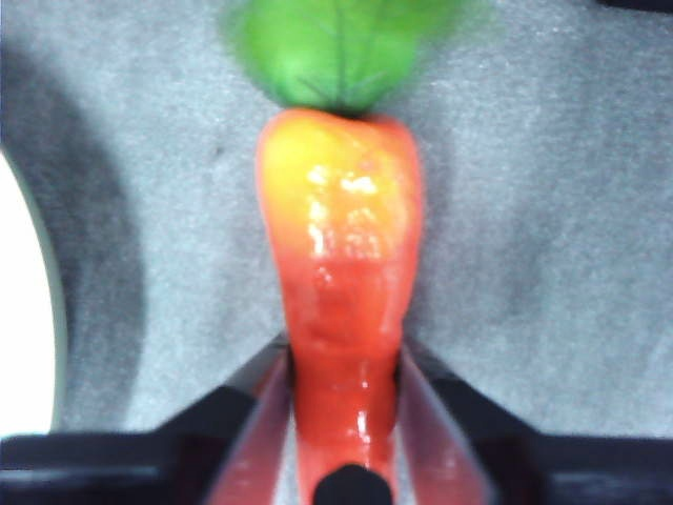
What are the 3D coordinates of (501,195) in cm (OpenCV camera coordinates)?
(4.4, -1.6, 13.5)

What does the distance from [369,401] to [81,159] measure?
0.120 m

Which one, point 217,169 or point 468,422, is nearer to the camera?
point 468,422

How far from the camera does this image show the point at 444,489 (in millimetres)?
100

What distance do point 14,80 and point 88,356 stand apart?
9.5 centimetres

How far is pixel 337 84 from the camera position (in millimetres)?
117

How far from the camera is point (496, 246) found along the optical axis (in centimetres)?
13.5

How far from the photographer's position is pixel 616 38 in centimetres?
13.1

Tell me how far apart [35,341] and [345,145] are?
104mm

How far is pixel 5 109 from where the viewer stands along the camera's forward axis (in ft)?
0.521

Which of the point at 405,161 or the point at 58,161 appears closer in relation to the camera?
the point at 405,161

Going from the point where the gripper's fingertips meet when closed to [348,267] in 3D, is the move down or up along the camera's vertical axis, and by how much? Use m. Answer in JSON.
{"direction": "up", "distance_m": 0.022}

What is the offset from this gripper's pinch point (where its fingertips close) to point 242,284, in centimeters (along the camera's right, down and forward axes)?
(-3.1, -1.6, 1.2)

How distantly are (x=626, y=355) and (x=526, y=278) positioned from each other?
33 millimetres

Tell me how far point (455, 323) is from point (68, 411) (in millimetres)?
126

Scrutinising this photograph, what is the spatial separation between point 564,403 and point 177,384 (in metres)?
0.114

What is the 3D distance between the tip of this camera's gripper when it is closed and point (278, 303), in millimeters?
25

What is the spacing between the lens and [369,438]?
11.1 centimetres

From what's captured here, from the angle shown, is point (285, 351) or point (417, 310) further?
point (417, 310)

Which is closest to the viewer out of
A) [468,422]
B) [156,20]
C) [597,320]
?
[468,422]

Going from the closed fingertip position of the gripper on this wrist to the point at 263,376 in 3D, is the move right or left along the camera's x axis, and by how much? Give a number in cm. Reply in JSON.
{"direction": "left", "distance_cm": 1.8}

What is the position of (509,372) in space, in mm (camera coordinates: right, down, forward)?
(46, 34, 134)

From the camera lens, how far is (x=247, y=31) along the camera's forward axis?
4.85 inches

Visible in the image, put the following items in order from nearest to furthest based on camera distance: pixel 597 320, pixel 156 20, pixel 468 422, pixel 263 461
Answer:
pixel 468 422, pixel 263 461, pixel 597 320, pixel 156 20

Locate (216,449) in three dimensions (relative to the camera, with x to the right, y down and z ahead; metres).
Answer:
(-0.023, 0.035, 0.084)

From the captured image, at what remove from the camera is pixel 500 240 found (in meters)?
0.135

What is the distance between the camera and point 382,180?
0.108 m
